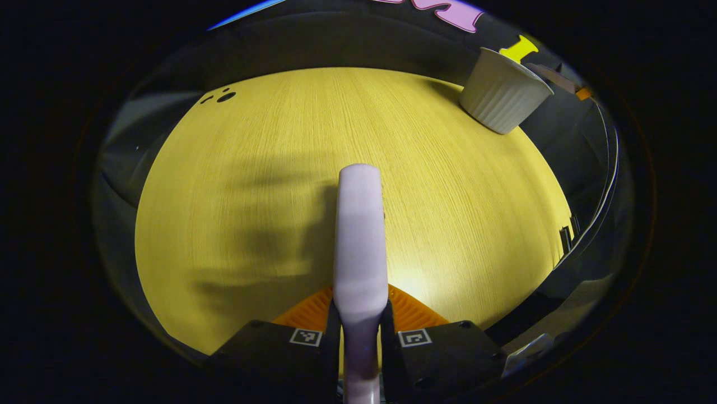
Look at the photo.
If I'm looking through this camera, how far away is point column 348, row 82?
Close to 310 mm.
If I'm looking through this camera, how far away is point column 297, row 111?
Close to 251 mm.
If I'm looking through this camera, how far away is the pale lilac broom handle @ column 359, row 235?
Close to 119 mm.
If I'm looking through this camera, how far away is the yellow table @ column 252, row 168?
Close to 201 mm.
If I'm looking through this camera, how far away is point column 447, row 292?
Close to 169 mm.
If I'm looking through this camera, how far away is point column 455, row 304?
Close to 164 mm.
